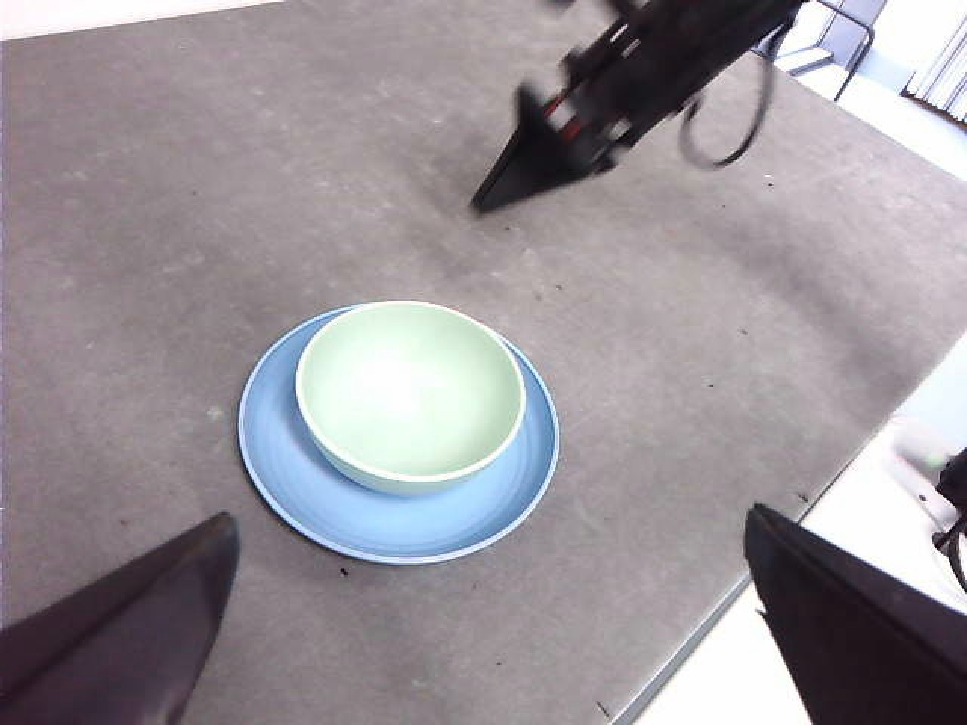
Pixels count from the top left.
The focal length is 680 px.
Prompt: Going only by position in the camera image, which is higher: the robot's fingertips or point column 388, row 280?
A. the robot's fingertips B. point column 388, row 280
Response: B.

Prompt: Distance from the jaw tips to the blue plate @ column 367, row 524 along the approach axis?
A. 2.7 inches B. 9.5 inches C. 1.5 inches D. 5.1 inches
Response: B.

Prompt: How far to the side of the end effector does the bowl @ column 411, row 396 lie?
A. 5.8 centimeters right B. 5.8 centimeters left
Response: B.

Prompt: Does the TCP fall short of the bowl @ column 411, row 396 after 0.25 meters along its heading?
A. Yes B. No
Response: A.

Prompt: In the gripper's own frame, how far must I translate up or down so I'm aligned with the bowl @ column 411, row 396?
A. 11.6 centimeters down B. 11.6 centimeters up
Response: A.

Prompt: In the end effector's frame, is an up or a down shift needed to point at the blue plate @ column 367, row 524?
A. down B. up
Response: A.

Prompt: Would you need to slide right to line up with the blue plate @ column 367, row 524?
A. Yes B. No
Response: B.

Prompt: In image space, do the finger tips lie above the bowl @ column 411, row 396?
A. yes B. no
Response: B.

